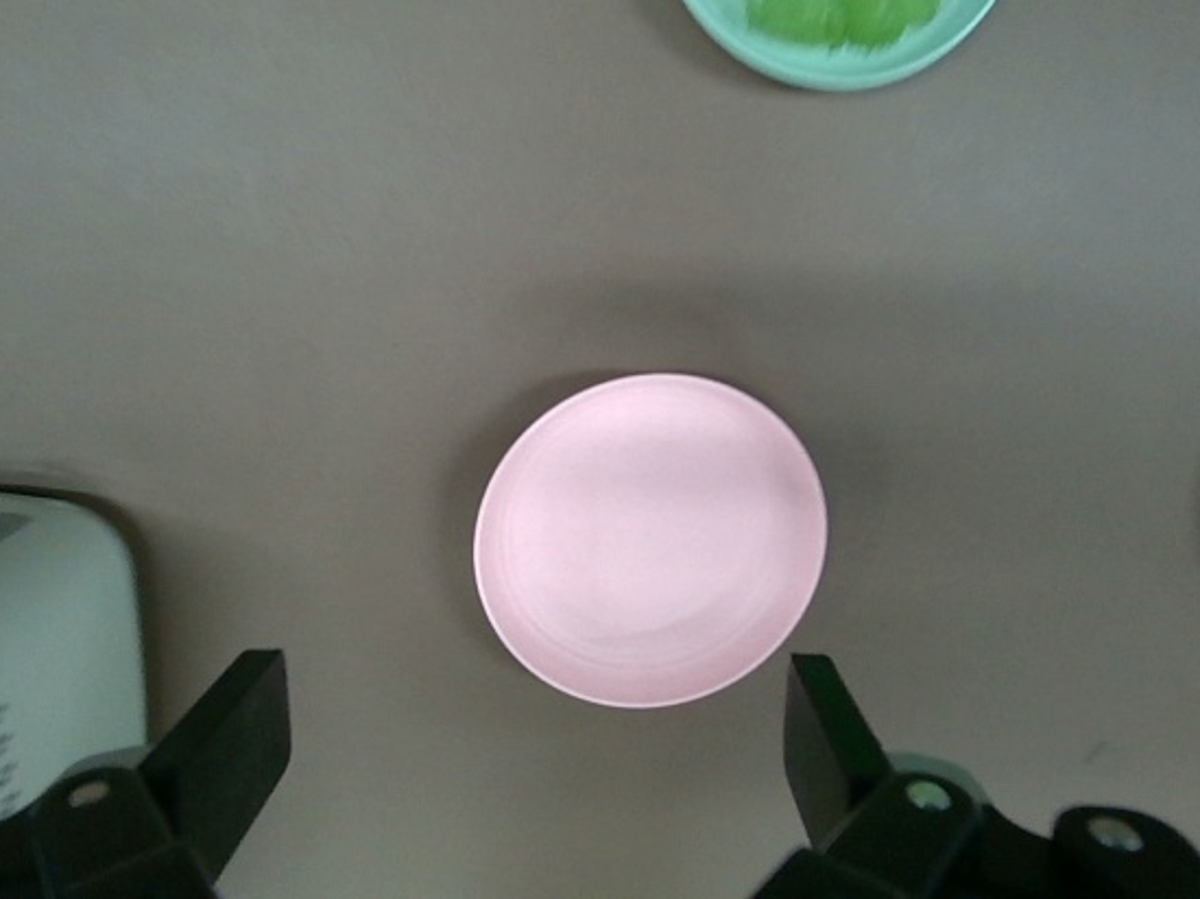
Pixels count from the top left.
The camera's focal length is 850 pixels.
- I'm about to grab the pink plate at (x=653, y=518). How wide is it?
A. 127 millimetres B. 200 millimetres
- B.
